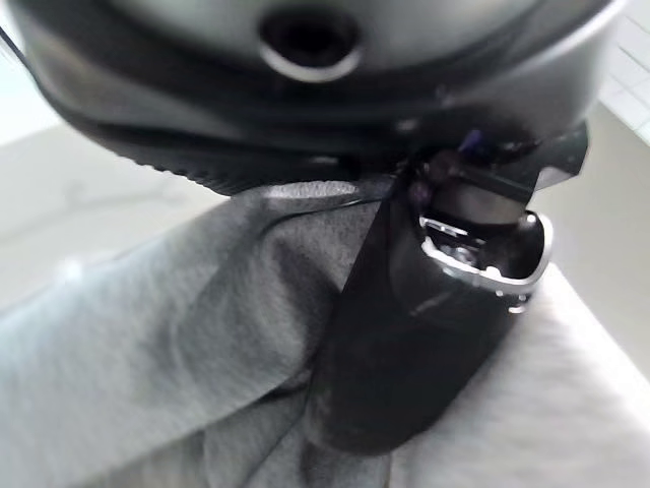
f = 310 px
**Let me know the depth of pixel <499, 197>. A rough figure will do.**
6 cm.

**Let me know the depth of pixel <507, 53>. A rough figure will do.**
4 cm.

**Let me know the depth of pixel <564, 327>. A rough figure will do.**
7 cm.

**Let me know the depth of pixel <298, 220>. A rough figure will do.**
8 cm.

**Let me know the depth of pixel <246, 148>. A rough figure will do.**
6 cm.

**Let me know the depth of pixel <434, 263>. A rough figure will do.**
6 cm.

